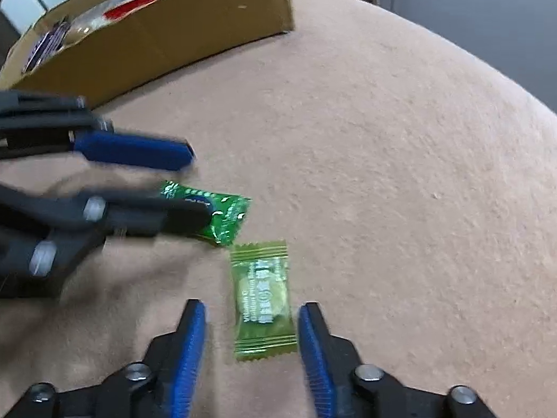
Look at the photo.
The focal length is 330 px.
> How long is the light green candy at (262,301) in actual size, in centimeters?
5
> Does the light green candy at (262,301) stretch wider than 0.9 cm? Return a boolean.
True
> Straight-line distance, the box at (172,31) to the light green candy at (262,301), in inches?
7
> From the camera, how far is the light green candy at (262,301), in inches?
5
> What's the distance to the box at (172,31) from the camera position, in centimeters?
19
